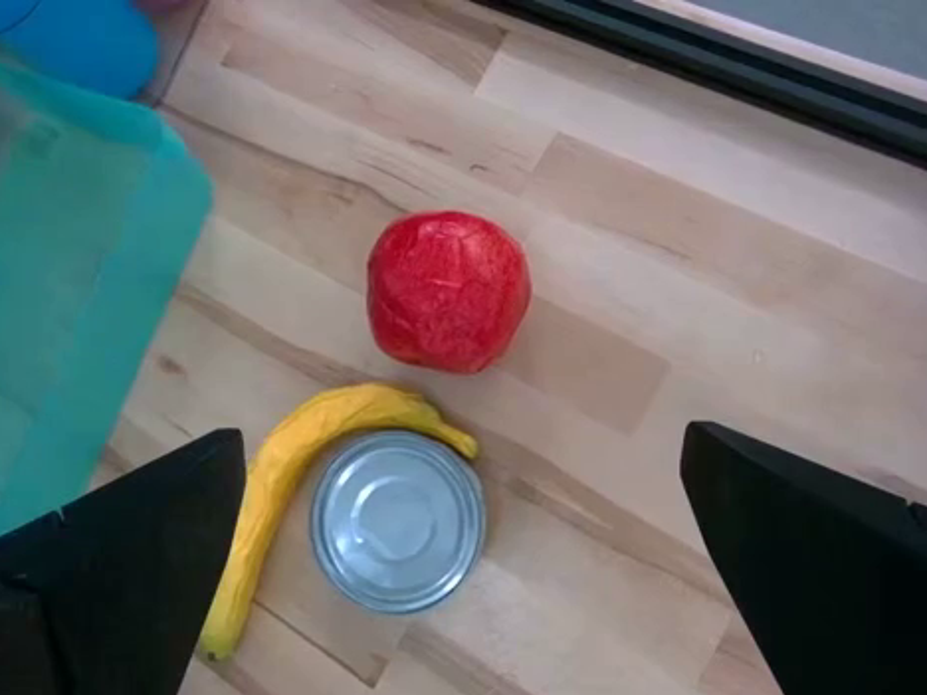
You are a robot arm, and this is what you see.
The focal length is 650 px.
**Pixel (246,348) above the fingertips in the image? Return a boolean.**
True

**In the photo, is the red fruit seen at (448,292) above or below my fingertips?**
Above

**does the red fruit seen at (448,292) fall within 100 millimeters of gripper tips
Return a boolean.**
False

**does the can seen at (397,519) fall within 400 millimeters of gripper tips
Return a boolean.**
True

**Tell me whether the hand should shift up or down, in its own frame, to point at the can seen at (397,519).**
Down

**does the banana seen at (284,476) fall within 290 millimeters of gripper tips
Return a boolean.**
True

